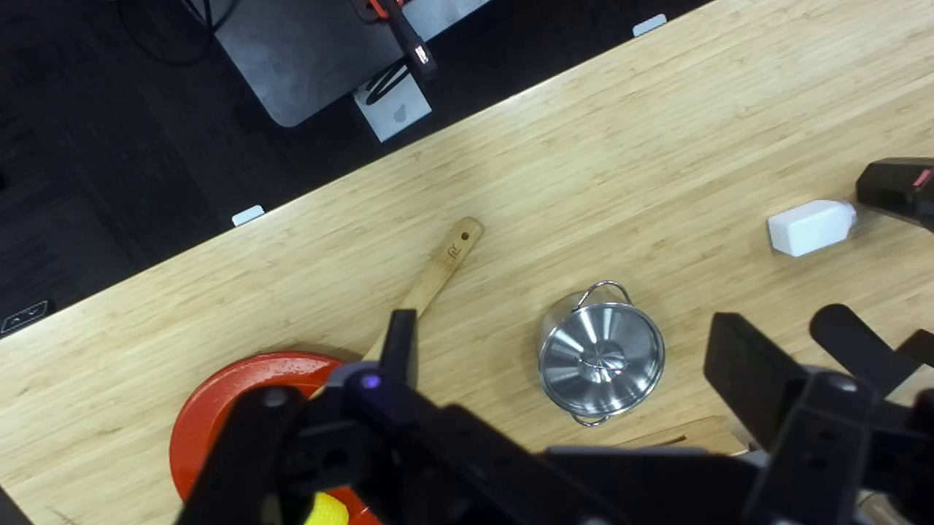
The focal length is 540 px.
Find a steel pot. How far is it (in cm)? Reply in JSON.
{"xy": [601, 345], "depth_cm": 50.0}
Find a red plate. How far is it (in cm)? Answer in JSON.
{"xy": [296, 369], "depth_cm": 53.1}
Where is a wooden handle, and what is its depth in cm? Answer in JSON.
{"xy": [462, 238], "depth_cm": 51.7}
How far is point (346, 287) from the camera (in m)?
0.530
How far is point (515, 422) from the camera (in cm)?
58.7
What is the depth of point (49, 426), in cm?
55.3
